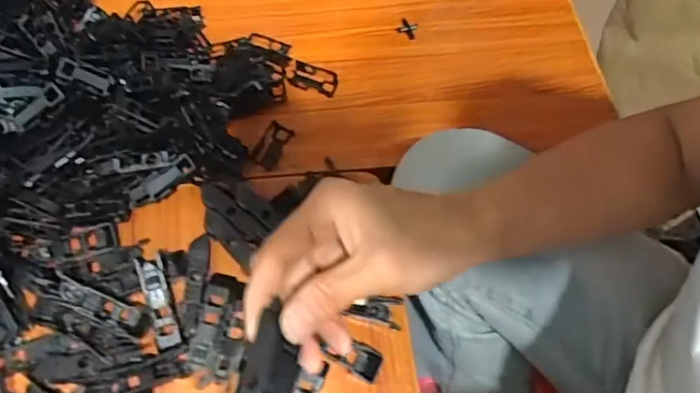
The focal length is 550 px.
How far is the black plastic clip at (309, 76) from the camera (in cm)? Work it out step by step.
Edges: (288, 71), (338, 86)
True span ≈ 4.3 cm
Span in pixels = √((338 − 288)² + (86 − 71)²) = 52 px
Distance = focal length × true span / span in pixels = 550 × 4.3 / 52 = 45.5 cm
